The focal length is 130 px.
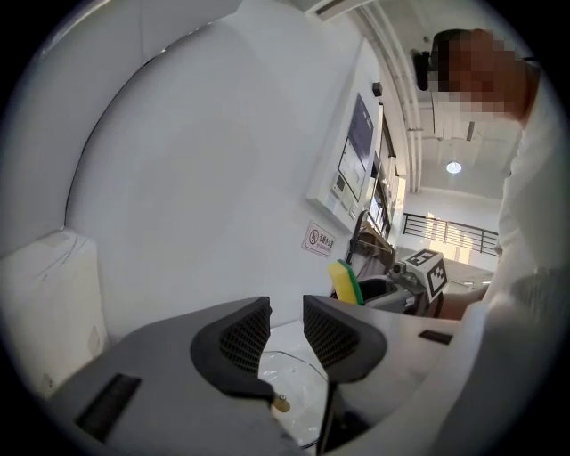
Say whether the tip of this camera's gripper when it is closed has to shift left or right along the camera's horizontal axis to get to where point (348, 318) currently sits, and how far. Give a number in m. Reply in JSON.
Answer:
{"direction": "right", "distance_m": 0.024}

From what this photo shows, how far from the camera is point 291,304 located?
574 millimetres

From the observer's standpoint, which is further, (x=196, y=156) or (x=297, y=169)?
(x=297, y=169)

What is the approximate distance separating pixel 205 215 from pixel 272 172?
9.08 inches

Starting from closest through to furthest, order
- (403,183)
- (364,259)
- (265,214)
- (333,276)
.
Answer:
(333,276), (265,214), (364,259), (403,183)

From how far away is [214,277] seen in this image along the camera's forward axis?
33.5 cm

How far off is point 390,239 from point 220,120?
184.01 inches

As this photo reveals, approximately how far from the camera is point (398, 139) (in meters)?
2.566

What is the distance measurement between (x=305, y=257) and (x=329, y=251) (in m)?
0.199

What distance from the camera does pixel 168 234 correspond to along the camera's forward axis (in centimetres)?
24.5

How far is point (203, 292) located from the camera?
31.8 cm

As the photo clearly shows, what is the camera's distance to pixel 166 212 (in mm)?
235

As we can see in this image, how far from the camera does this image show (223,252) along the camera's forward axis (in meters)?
0.341

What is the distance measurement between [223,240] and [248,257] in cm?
9.8

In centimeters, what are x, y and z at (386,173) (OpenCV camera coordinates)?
(285.3, -154.2, 308.6)

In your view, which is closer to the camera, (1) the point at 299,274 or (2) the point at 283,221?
(2) the point at 283,221

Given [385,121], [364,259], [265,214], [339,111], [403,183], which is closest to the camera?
[265,214]

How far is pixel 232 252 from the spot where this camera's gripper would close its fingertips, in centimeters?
29.5

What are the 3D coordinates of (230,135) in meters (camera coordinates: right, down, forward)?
(-0.138, -0.232, 0.284)

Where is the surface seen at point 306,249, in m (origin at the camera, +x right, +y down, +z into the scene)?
(0.094, 0.095, 0.574)

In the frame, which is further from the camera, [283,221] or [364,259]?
[364,259]

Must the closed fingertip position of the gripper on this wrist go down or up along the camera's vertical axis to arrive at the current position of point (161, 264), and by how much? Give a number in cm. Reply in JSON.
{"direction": "down", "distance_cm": 3.0}

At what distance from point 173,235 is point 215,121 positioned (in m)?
0.286

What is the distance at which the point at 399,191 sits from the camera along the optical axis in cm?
357.6

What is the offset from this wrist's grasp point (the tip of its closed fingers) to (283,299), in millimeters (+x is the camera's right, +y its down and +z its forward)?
(-15, 254, 425)

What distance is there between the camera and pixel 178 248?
0.263m

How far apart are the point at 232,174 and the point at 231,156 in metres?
0.045
